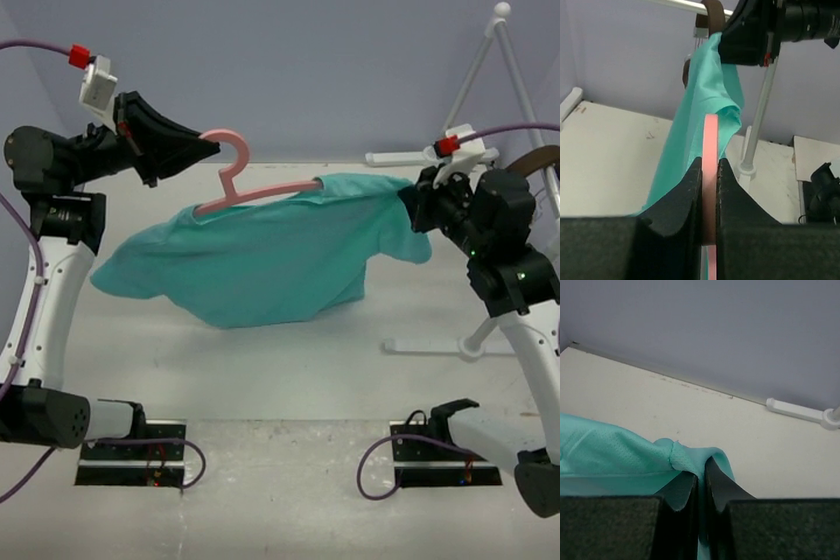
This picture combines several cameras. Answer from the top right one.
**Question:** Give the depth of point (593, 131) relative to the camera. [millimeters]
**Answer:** 889 millimeters.

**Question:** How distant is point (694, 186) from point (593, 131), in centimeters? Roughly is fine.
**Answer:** 84 centimeters.

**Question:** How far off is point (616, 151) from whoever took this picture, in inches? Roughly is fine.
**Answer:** 33 inches.

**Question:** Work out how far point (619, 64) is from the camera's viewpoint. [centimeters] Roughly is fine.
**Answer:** 94 centimeters.

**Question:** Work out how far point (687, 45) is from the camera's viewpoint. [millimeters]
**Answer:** 853 millimeters.

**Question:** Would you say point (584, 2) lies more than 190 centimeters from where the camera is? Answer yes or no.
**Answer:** No.

